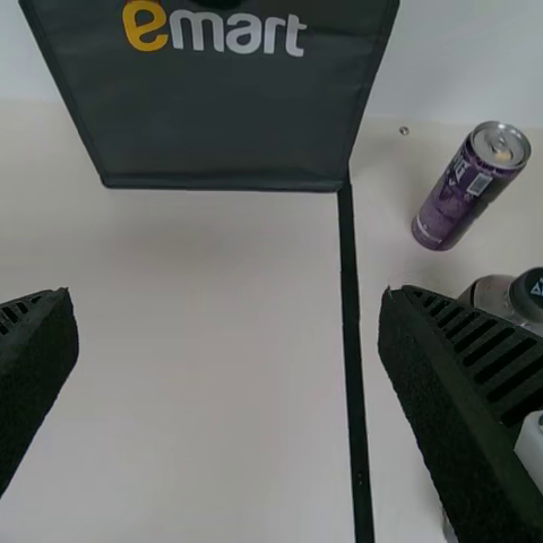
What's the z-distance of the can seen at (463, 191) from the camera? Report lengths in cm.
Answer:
approximately 42.4 centimeters
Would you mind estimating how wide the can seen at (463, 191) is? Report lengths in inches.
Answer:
approximately 2.1 inches
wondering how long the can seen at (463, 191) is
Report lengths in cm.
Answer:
approximately 15.7 centimeters
